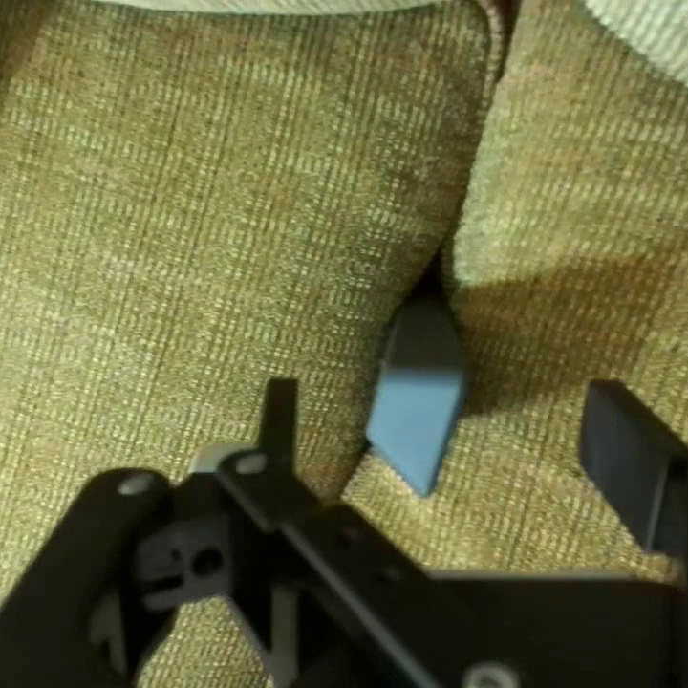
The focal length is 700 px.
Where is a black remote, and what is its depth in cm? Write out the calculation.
Pixel: (422, 382)
Endpoints: (379, 368), (467, 388)
Size in pixels = √((467 - 379)² + (388 - 368)²) = 90 px
Real size ≈ 2.8 cm
Depth = focal length · real size / size in pixels = 700 · 2.8 / 90 = 21.8 cm
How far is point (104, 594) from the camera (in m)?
0.090
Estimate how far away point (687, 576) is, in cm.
8.7
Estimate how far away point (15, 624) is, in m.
0.085
